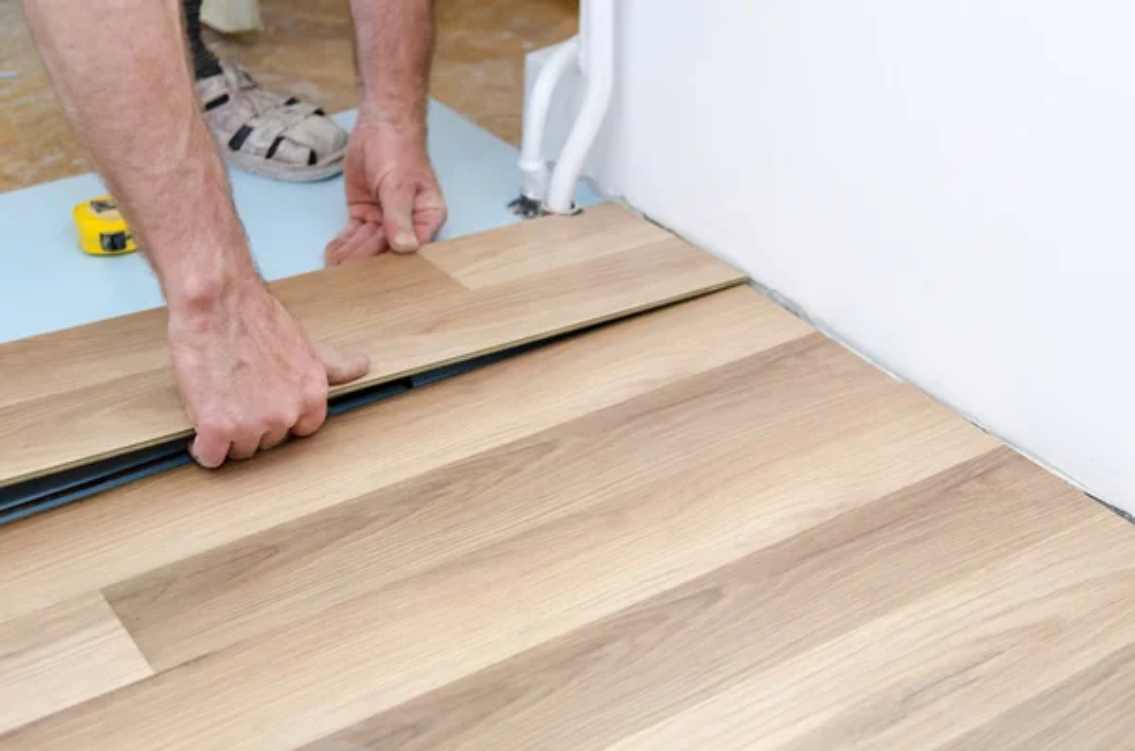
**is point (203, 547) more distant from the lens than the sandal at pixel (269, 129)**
nope

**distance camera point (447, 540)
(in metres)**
1.67 meters

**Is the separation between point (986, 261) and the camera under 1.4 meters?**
nope

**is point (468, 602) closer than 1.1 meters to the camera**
nope

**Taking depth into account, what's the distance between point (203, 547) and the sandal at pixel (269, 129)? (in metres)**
0.77 meters

